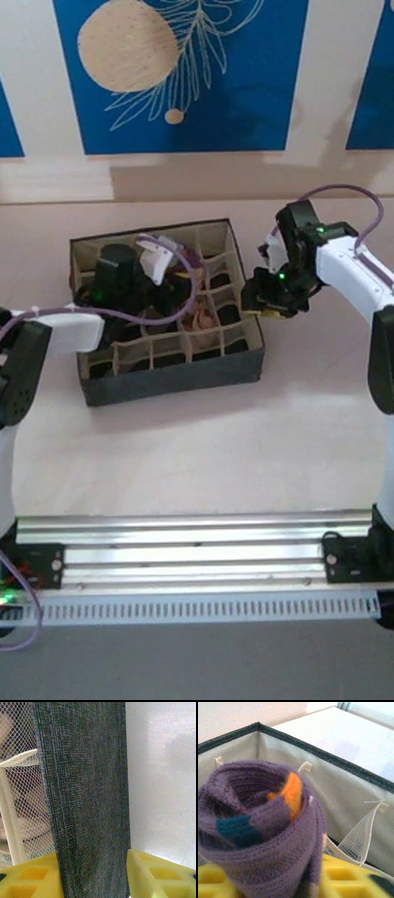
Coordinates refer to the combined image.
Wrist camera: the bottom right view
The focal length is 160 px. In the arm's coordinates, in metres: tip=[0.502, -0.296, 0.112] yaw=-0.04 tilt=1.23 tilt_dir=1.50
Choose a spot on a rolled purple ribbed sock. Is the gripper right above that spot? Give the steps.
Rolled purple ribbed sock: pixel (263, 832)
Where the gripper would land: (278, 859)
Offset right in the image: about -0.010 m
Offset up in the image: about -0.011 m (measured in the arm's xy plane; from this camera angle, the point appears above the landing spot)
Image right, in the arm's axes = (cos(yaw), sin(yaw)) = (cos(-0.04), sin(-0.04)) = (0.999, -0.040)
Image up, in the arm's axes = (-sin(yaw), cos(yaw)) = (0.040, 0.999)
Move = offset right * image right + offset up * image up = -0.010 * (0.999, -0.040) + (-0.011) * (0.040, 0.999) = (-0.010, -0.011) m
New position = tip + move = (0.502, -0.296) + (-0.010, -0.011) = (0.492, -0.307) m
Length of the move = sqrt((-0.010)^2 + (-0.011)^2) = 0.015 m
Lined up (within 0.02 m)? 0.015 < 0.02, so yes
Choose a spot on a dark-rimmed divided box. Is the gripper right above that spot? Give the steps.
Dark-rimmed divided box: pixel (341, 784)
Where the gripper would land: (278, 859)
Offset right in the image: about 0.062 m
Offset up in the image: about 0.079 m
Image right, in the arm's axes = (cos(yaw), sin(yaw)) = (cos(-0.04), sin(-0.04)) = (0.999, -0.040)
Image up, in the arm's axes = (-sin(yaw), cos(yaw)) = (0.040, 0.999)
Move = offset right * image right + offset up * image up = 0.062 * (0.999, -0.040) + 0.079 * (0.040, 0.999) = (0.065, 0.076) m
New position = tip + move = (0.502, -0.296) + (0.065, 0.076) = (0.567, -0.220) m
Length of the move = sqrt(0.065^2 + 0.076^2) = 0.100 m
Lined up (within 0.02 m)? 0.100 >= 0.02, so no
